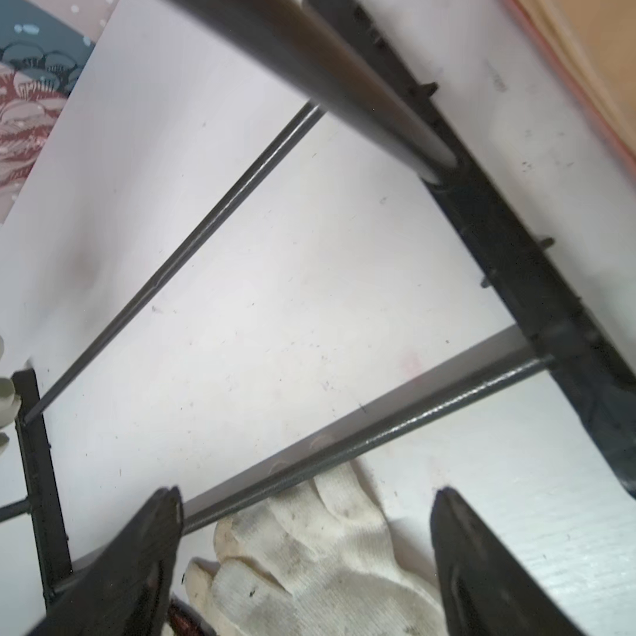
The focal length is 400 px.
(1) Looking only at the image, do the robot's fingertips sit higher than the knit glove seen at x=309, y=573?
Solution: yes
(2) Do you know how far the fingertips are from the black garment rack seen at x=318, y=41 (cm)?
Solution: 10.5
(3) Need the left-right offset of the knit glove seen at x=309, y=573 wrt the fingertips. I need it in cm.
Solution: 0.4 to the right
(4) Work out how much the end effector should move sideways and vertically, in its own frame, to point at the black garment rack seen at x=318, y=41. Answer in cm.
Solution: 0.3 to the right, 9.4 up
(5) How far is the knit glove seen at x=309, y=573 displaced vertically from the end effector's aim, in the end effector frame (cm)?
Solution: 18.4 down
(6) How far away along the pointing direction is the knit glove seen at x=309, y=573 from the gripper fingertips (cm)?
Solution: 8.7
